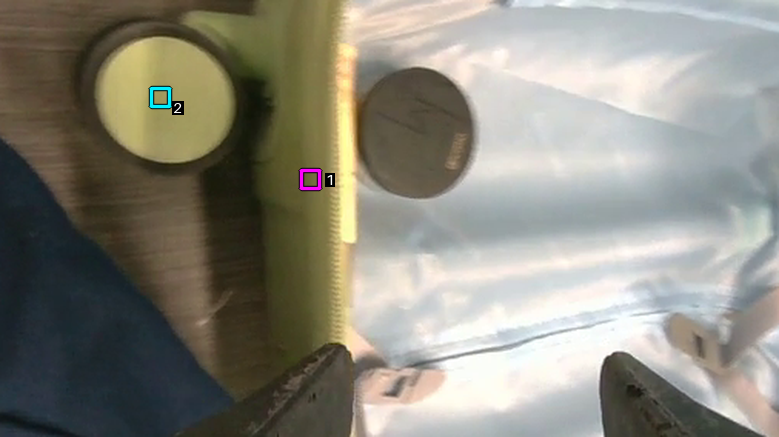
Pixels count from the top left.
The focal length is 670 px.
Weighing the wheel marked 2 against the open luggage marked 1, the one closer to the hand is the open luggage.
